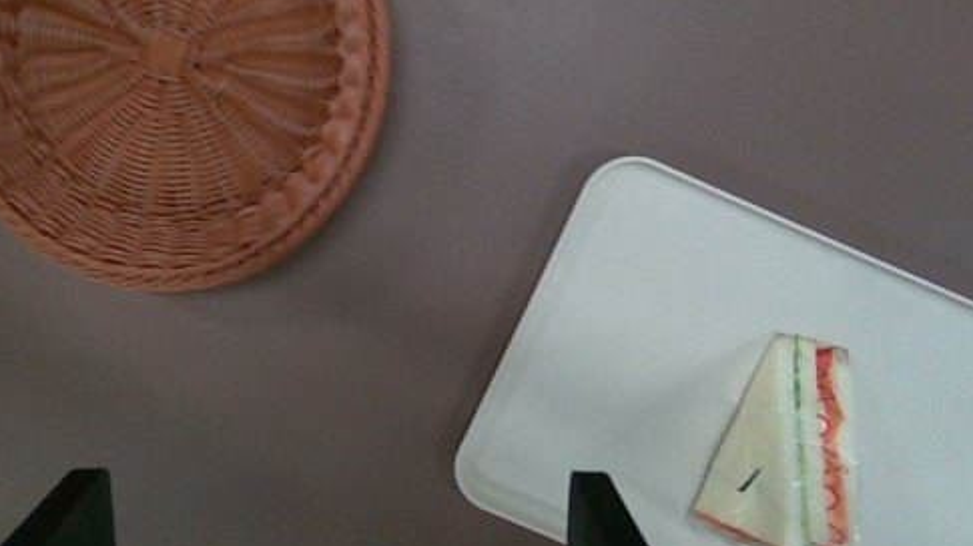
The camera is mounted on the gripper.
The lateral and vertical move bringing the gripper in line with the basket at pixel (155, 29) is 6 inches to the left and 5 inches up.
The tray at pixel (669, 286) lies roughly 16 inches from the fingertips.
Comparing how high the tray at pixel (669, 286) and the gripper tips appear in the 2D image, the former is higher.
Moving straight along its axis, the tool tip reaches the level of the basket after 14 inches.
